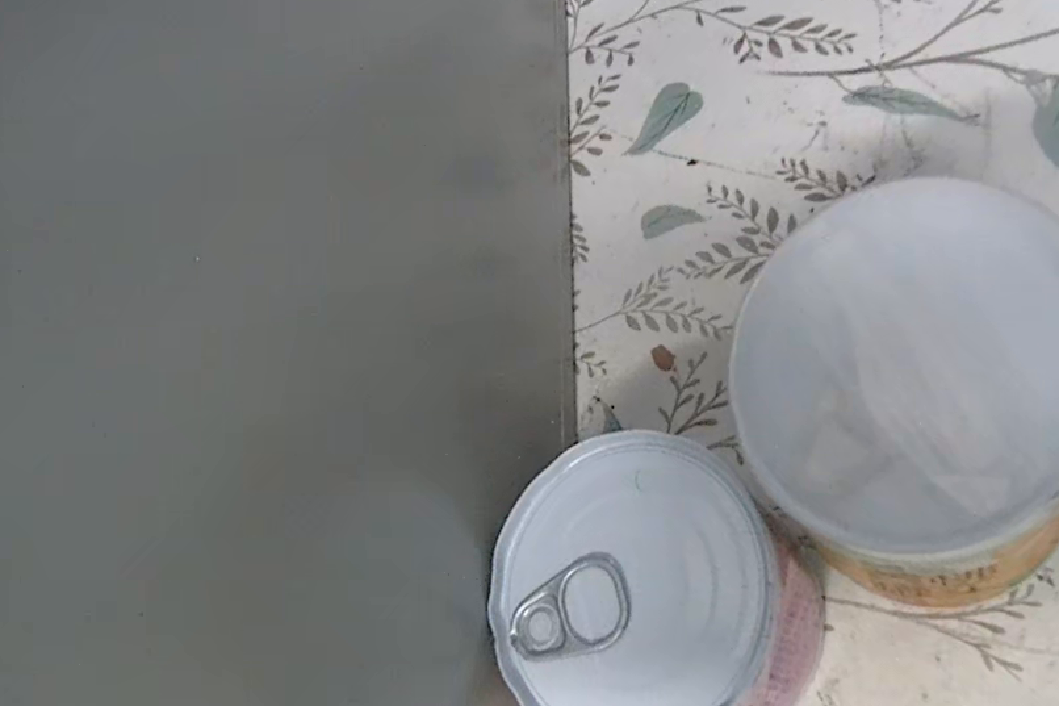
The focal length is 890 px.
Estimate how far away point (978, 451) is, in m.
0.170
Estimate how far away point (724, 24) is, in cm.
31.9
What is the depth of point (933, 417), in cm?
17.4
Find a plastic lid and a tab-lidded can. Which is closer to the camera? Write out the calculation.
Plastic lid: at (921, 377), depth: about 17.6 cm
Tab-lidded can: at (651, 597), depth: about 21.1 cm
Compare the depths: 17.6 < 21.1
Closer: plastic lid
